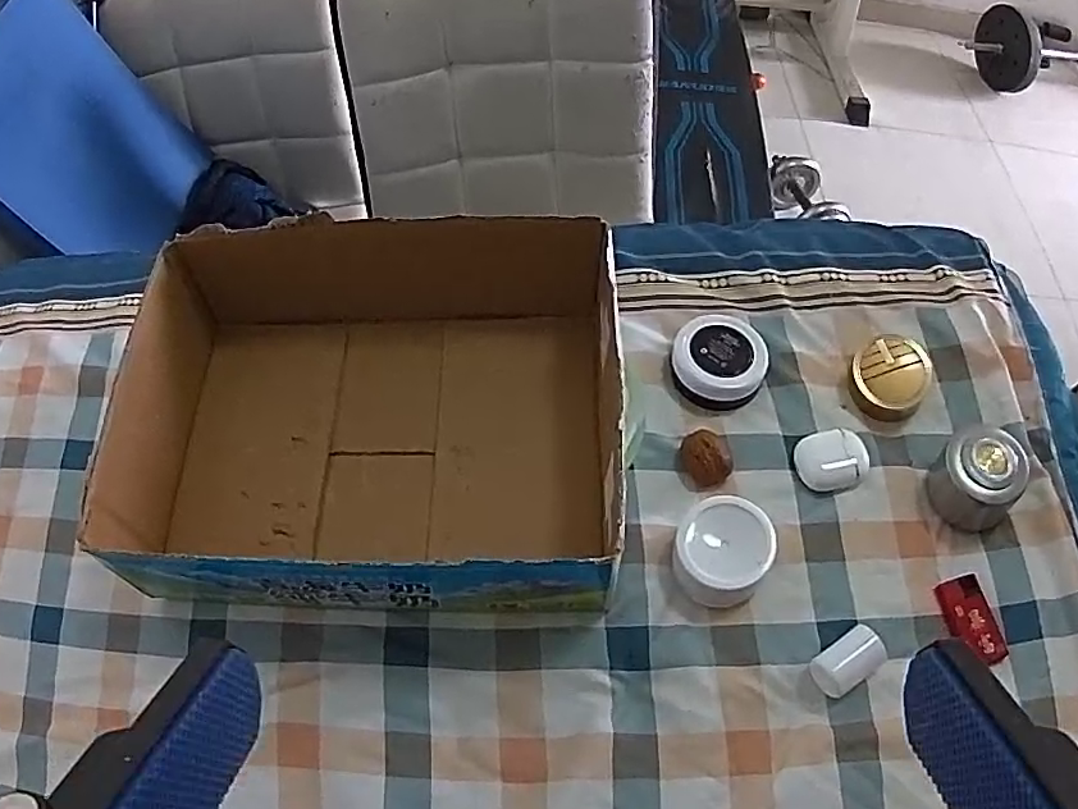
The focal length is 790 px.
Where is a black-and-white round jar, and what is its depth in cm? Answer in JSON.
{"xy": [718, 360], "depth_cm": 57.9}
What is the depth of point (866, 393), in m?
0.568
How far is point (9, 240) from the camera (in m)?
0.774
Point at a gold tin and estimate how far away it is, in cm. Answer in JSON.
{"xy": [890, 376], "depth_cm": 56.7}
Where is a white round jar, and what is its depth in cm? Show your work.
Position in the image: (722, 552)
Edge pixels: (688, 594), (756, 504)
Size in the image = √((756 − 688)² + (594 − 504)²) = 113 px
Real size ≈ 7.4 cm
Depth = focal length × real size / size in the image = 790 × 7.4 / 113 = 51.7 cm
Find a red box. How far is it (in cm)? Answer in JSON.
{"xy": [969, 616], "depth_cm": 48.6}
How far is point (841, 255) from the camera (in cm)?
63.5
